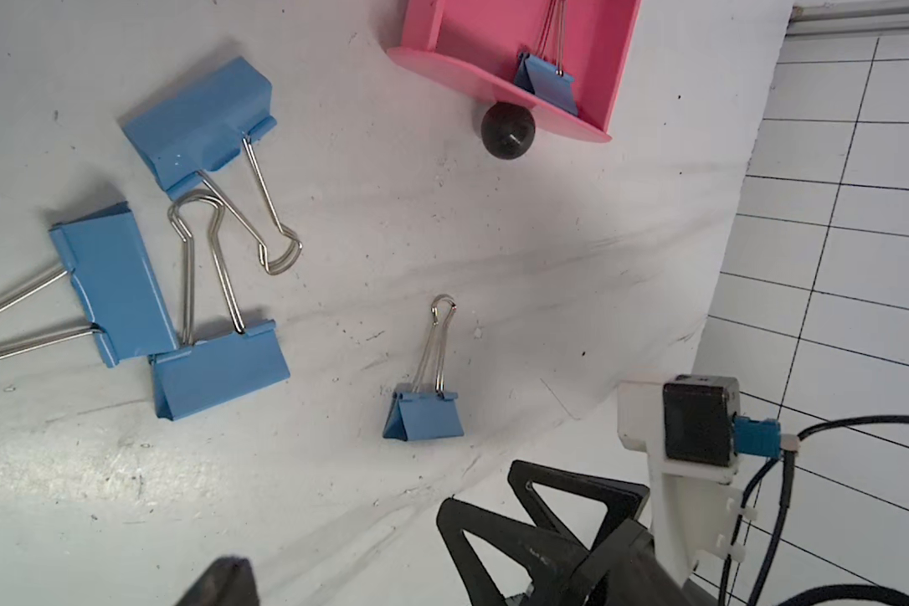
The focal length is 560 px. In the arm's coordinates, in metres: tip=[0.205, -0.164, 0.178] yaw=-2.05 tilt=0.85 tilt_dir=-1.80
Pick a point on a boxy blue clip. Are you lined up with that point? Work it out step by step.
Boxy blue clip: pixel (425, 409)
Where the gripper would land if it went straight down: (79, 320)
Error right in the picture ≈ 0.170 m
Error up in the picture ≈ -0.101 m
Picture right, in the arm's axes = (cos(yaw), sin(yaw)) = (cos(-2.05), sin(-2.05)) = (-0.461, -0.887)
Picture up, in the arm's axes = (-sin(yaw), cos(yaw)) = (0.887, -0.461)
Move = error right × picture right + error up × picture up = 0.170 × (-0.461, -0.887) + (-0.101) × (0.887, -0.461) = (-0.168, -0.104) m
Goal = tip + move = (0.205, -0.164) + (-0.168, -0.104) = (0.037, -0.268) m
Distance to move = √((-0.168)² + (-0.104)²) = 0.198 m
Lined up (within 0.02 m)? 0.198 ≥ 0.02, so no
